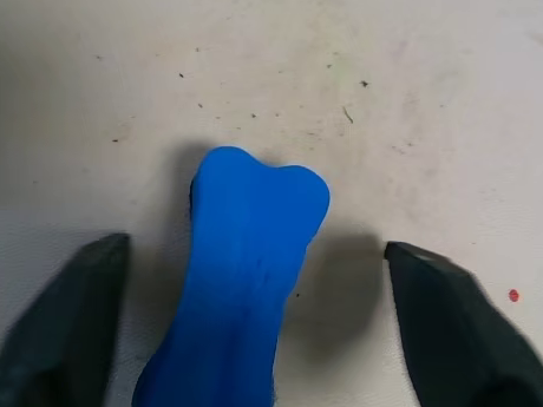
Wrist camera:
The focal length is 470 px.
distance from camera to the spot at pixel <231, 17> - 0.143 metres.
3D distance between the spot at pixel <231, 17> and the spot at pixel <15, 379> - 0.117 metres.
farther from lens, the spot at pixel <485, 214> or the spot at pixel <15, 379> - The spot at pixel <485, 214>.
